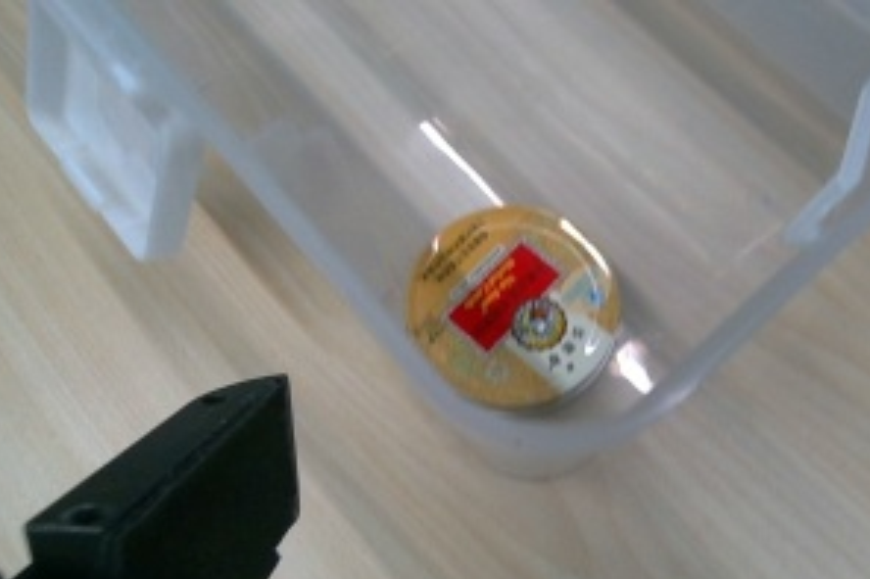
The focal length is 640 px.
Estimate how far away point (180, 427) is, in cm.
7.6
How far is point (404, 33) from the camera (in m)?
0.274
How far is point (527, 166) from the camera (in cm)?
25.5
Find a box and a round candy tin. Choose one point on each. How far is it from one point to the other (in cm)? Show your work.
Box: pixel (721, 127), depth ≈ 26.4 cm
Round candy tin: pixel (512, 298), depth ≈ 20.9 cm
Gap across the image ≈ 11.4 cm
Depth gap = 26.4 − 20.9 = 5.5 cm
Total distance = √(gap across the image² + depth gap²) = √(11.4² + 5.5²) = 12.7 cm
